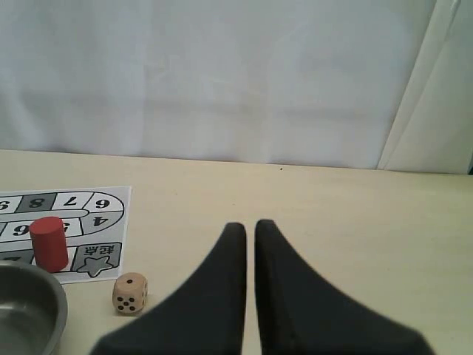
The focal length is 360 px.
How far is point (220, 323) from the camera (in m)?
0.06
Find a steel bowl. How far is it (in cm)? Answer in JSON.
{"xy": [33, 302], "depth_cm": 36.1}
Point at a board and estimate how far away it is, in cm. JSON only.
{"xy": [94, 214], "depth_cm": 53.0}
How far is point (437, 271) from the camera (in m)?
0.46
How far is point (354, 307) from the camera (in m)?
0.07
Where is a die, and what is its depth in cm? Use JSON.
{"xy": [130, 288], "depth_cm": 36.6}
